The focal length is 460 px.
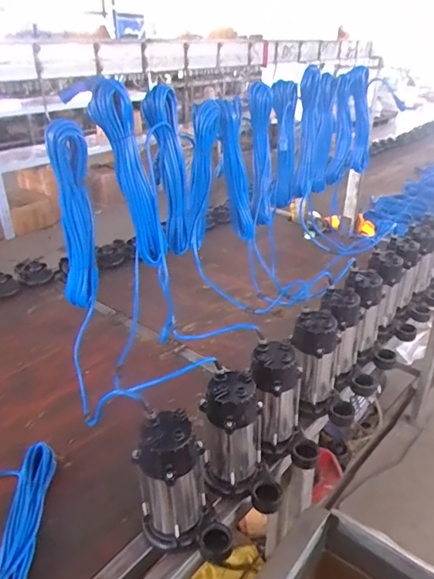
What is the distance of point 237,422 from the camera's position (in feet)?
2.59

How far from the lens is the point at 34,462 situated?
2.915 ft

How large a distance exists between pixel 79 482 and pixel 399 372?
1557 mm

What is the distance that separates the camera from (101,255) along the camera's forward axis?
1.74 m

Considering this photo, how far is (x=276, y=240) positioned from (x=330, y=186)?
1.444 ft

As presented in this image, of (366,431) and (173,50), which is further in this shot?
(366,431)

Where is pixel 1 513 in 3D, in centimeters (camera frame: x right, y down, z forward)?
(-38.3, 39.8, 81.3)

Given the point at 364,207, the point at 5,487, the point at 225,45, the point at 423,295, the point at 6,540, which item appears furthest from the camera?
the point at 364,207

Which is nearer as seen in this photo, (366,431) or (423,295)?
(423,295)

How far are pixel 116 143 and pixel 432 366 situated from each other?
1.59m

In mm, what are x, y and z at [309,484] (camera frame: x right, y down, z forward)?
(225, 475, 1118)

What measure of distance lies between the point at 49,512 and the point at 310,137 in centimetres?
113.2

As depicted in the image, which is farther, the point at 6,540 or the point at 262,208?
the point at 262,208

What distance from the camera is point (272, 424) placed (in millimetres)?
938

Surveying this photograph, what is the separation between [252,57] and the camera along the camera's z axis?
1114mm

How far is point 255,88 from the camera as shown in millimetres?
1089

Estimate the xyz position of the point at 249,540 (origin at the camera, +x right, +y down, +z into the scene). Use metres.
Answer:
(0.102, 0.803, 1.464)

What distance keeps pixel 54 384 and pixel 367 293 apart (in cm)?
80.0

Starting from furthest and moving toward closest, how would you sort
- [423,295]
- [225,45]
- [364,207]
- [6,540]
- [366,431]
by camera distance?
[364,207]
[366,431]
[423,295]
[225,45]
[6,540]

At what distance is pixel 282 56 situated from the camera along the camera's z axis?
1.21 m

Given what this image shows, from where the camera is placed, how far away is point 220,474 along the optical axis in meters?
0.88

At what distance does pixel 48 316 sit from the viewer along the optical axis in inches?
56.25

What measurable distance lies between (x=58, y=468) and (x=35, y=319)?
0.60m
